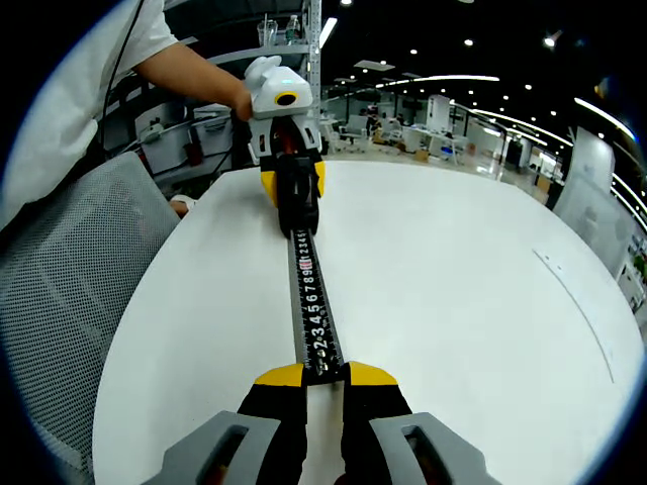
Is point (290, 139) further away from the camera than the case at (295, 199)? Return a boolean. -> True
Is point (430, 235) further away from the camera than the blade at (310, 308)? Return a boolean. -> True
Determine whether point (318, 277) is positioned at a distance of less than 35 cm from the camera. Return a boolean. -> True
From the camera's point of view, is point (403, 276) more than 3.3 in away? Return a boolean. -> True
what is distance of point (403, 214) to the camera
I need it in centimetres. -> Around 30.1 cm
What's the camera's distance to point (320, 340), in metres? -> Around 0.127 m
